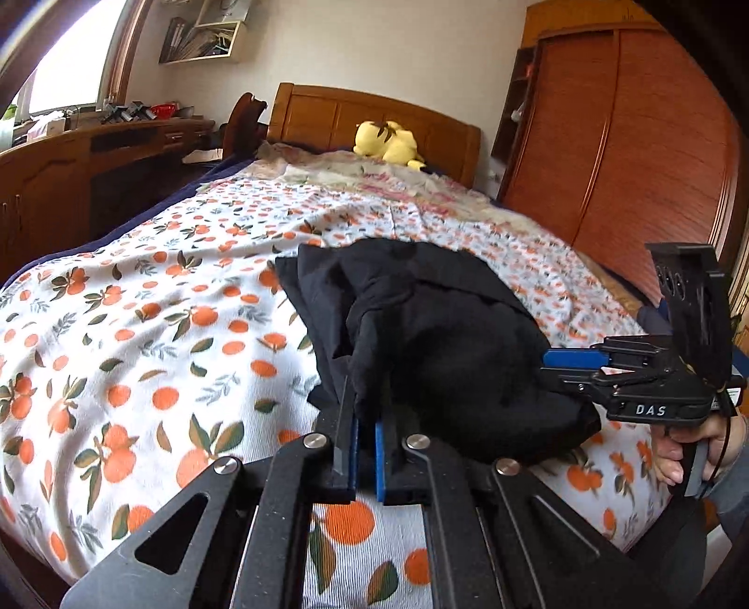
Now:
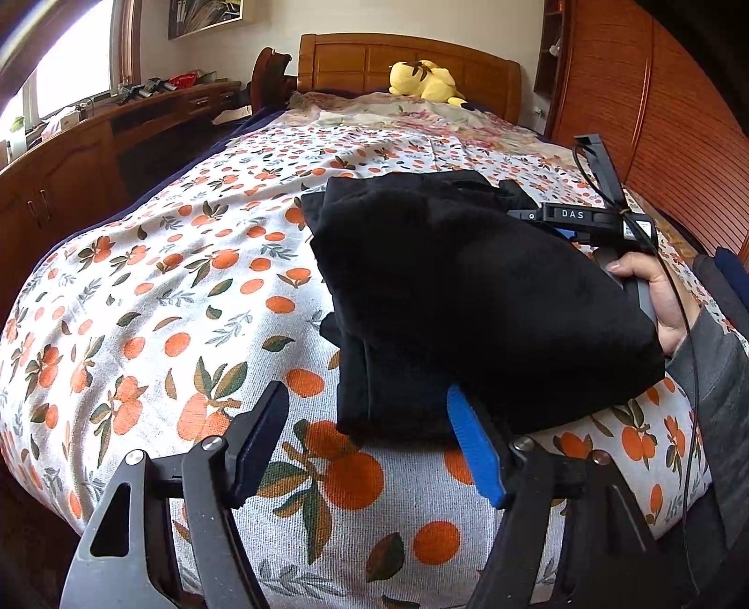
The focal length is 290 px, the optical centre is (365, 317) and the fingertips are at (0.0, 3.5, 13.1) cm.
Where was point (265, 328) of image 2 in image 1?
[253, 390]
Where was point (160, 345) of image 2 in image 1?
[147, 397]
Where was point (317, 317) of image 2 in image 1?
[297, 383]
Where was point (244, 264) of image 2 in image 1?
[223, 325]
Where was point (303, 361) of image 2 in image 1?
[289, 423]
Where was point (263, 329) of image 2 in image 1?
[252, 391]
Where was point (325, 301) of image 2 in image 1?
[301, 367]
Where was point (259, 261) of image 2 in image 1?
[237, 322]
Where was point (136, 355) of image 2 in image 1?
[122, 403]
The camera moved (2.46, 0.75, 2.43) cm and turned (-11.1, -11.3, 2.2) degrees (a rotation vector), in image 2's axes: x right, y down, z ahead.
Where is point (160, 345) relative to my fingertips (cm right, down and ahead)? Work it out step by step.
Match in image 1: (147, 397)
Lens distortion: too large to triangulate
Estimated depth ≈ 15.3 cm
Right of the camera ≈ -13.3 cm
Down from the camera ≈ 1.8 cm
Offset = (right, down, depth) − fingertips = (-13.3, 1.8, 15.3) − (0.0, 3.5, 13.1) = (-13.3, -1.7, 2.2) cm
Between the fingers? no
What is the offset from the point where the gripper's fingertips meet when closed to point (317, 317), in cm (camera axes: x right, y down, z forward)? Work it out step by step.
Match in image 1: (297, 383)
Lens distortion: small
With the camera's turn undone = (297, 383) rotated by (11.1, 11.3, -2.2) degrees = (358, 326)
Parallax in x = 358 − 317 = 41 px
Pixels from centre = 358 − 365 = -7 px
Depth = (focal length × move right − pixels from centre × move ahead) ÷ parallax = (290 × 2.46 − (-7) × 2.43) ÷ 41 = (713.4 − (-17.01)) ÷ 41 = 730.41 ÷ 41 = 17.8 cm
Right of the camera = (x − centre x) × depth ÷ focal length = (317 − 365) × 17.8 ÷ 290 = -2.9 cm
Down from the camera = (y − centre y) × depth ÷ focal length = (317 − 317) × 17.8 ÷ 290 = 0.0 cm
Offset = (right, down, depth) − fingertips = (-2.9, 0.0, 17.8) − (0.0, 3.5, 13.1) = (-2.9, -3.5, 4.7) cm
Between the fingers? no
